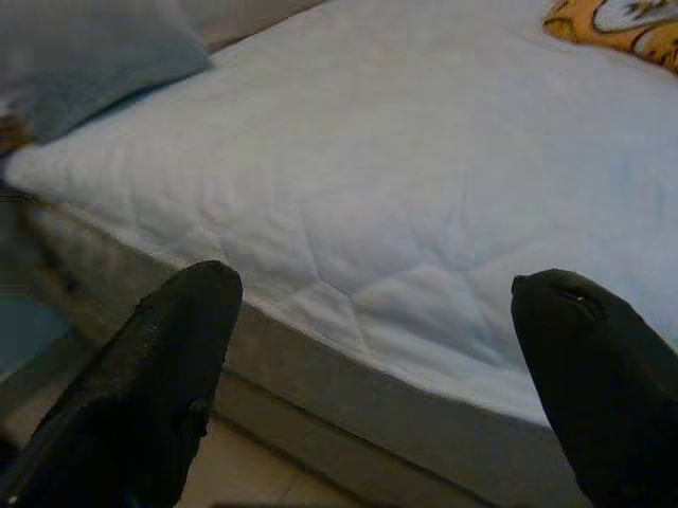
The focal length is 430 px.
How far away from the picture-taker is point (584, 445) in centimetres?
7.4

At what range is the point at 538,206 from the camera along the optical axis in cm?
33.9

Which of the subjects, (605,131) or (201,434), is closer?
(201,434)

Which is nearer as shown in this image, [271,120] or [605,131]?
[605,131]

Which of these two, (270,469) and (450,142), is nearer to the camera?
(450,142)

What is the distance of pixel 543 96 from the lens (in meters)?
0.487

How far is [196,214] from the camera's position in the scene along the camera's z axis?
0.450 meters

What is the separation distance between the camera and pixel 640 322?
0.239 feet

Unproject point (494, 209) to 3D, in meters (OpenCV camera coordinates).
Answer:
(0.123, -0.038, 0.347)

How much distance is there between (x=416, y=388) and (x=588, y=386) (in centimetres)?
26.6

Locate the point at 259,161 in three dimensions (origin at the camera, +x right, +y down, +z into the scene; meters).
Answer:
(-0.092, -0.105, 0.480)

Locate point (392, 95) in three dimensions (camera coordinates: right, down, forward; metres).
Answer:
(0.065, -0.207, 0.557)

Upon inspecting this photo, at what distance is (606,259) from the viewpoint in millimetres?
292

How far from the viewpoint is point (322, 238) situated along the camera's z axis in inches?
14.97

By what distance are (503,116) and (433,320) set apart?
0.877ft

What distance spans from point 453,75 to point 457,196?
292 millimetres

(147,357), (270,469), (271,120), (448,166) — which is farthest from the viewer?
(270,469)

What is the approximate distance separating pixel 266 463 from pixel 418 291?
64.6cm

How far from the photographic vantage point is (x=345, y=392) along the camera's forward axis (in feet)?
1.289

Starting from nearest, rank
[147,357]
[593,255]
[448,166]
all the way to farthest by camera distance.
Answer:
[147,357] → [593,255] → [448,166]

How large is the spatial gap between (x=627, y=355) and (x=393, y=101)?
1.717 ft

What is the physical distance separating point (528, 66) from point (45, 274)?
0.860 meters

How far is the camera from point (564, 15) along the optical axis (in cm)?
65.9
